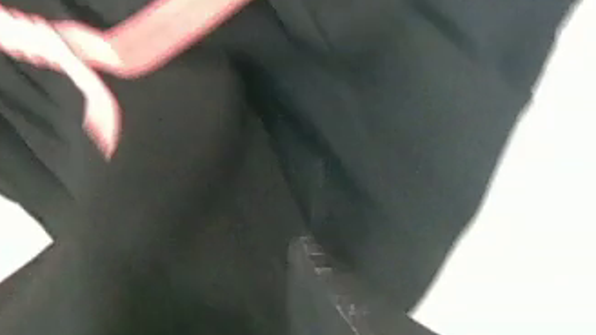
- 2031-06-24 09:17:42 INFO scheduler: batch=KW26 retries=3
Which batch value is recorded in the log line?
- The batch is KW26.
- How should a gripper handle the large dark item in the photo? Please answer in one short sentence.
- Pinch it gently at an edge and lift it slowly, so that it does not snag or bunch up.
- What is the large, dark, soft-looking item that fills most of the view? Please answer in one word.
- Fabric
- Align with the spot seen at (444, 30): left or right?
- Right.
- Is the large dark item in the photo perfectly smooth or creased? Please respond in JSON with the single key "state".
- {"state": "creased"}
